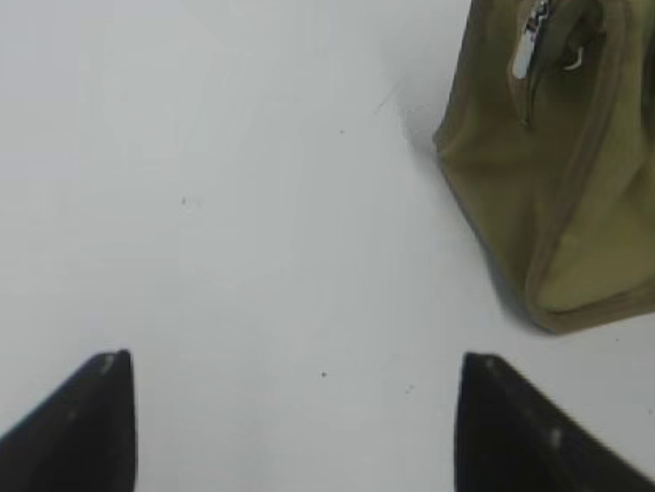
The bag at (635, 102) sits 33 centimetres from the camera.
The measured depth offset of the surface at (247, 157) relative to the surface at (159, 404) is 11 centimetres.
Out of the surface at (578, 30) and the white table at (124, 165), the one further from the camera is the white table at (124, 165).
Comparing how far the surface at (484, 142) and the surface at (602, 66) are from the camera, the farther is the surface at (484, 142).
